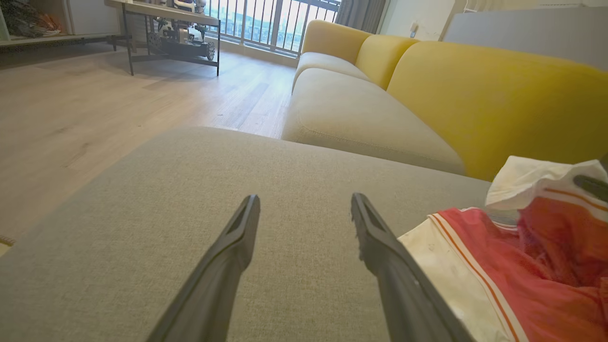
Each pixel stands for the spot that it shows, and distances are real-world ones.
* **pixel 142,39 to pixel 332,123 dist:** 2.9 m.
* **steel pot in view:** Nope.
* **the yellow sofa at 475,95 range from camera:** 0.8 m.
